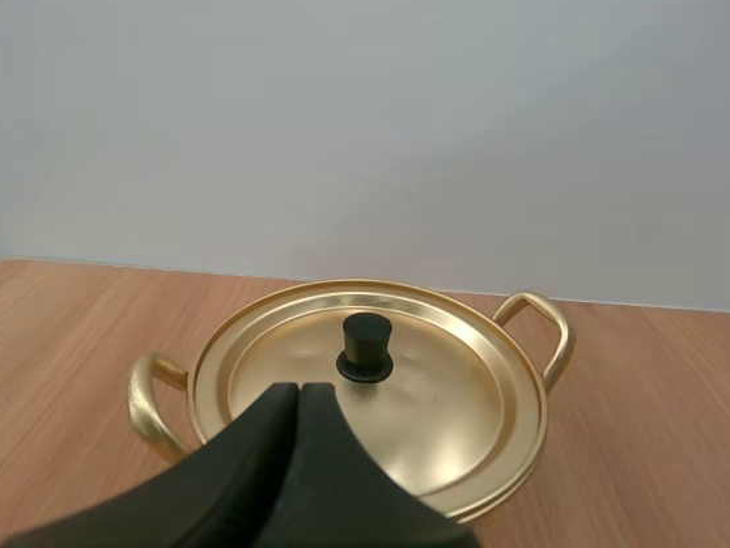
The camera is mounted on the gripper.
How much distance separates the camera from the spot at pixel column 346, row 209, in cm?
Depth: 41.1 centimetres.
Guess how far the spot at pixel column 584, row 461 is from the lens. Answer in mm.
It's 294 millimetres away.
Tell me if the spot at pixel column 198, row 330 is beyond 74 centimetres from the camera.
no
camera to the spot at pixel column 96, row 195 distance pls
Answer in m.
0.412 metres.
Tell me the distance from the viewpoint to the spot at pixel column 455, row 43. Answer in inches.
Around 13.5 inches.
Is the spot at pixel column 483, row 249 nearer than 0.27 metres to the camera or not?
no
